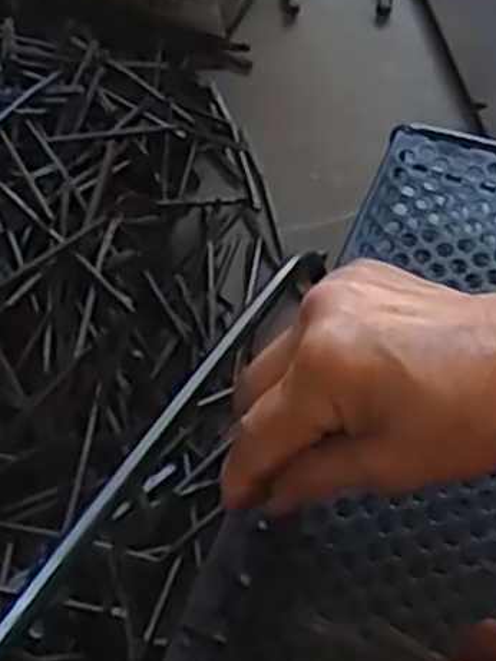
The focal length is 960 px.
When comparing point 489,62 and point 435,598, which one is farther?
point 489,62

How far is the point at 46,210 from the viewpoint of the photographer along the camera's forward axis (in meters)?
0.475

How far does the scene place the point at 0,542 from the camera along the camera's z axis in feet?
1.471

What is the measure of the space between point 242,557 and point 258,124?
0.935 feet

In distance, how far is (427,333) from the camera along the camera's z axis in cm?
31.2

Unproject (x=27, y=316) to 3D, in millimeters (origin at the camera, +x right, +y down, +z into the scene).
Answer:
(-104, -8, 469)

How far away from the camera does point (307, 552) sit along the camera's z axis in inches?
15.69

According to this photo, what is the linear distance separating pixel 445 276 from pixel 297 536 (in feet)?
0.448

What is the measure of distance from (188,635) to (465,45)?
386 millimetres

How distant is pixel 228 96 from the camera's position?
592 mm

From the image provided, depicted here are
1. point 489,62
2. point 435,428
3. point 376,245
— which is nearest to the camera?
point 435,428

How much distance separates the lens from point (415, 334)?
311 millimetres

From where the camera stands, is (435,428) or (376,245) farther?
(376,245)

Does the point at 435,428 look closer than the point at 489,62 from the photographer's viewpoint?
Yes

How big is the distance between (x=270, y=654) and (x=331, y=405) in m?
0.127

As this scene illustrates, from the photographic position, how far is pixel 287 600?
0.393 meters

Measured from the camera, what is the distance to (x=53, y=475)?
45.9 cm

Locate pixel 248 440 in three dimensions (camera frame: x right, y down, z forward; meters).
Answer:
(0.001, 0.036, 0.329)

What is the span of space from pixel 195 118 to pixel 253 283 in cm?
11.0

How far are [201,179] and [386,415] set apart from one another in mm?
299

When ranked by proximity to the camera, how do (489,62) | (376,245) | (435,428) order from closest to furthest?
(435,428) < (376,245) < (489,62)

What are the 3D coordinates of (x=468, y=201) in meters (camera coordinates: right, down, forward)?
(0.107, -0.063, 0.458)

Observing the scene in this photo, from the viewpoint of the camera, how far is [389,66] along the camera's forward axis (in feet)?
1.941
